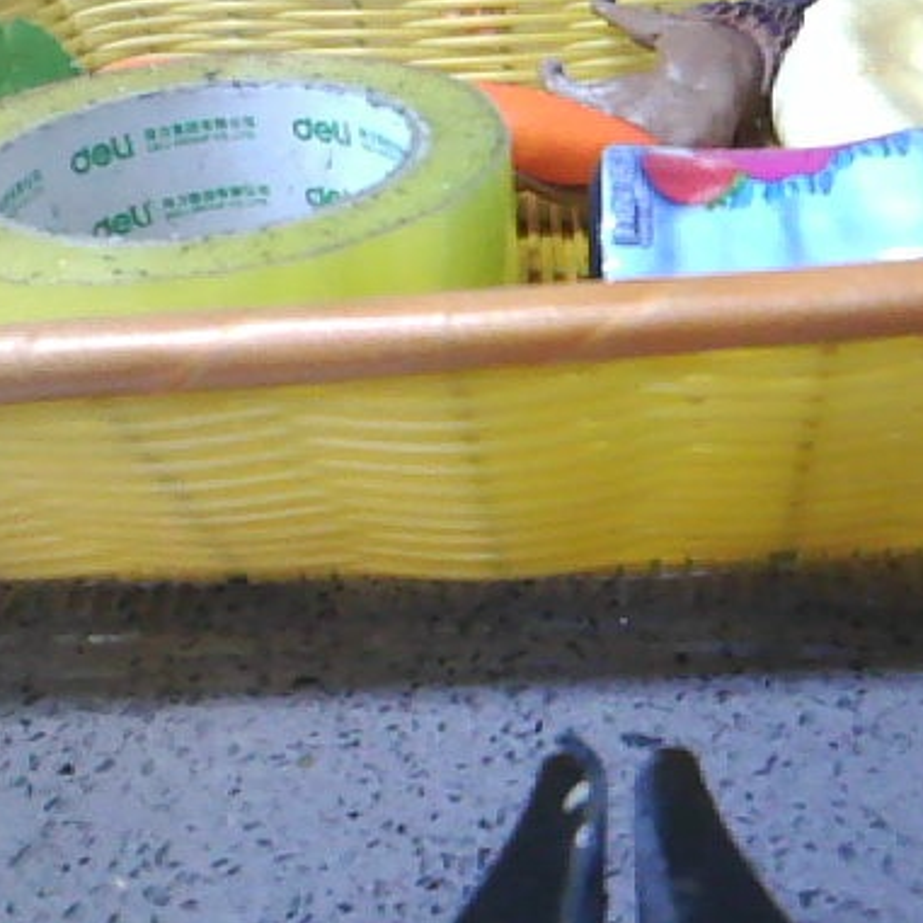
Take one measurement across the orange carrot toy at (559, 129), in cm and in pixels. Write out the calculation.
True size ≈ 2.2 cm
Opposite edges: (538, 183), (571, 100)
Size in the image = √((571 - 538)² + (183 - 100)²) = 89 px
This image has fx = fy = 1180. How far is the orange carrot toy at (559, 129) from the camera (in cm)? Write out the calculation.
Depth = focal length · true size / size in the image = 1180 · 2.2 / 89 = 29.2 cm
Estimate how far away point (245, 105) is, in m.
0.254
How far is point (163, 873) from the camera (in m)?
0.166
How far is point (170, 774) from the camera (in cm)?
18.0
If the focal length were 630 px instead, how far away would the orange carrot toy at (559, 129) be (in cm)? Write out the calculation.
Depth = focal length · true size / size in the image = 630 · 2.2 / 89 = 15.6 cm
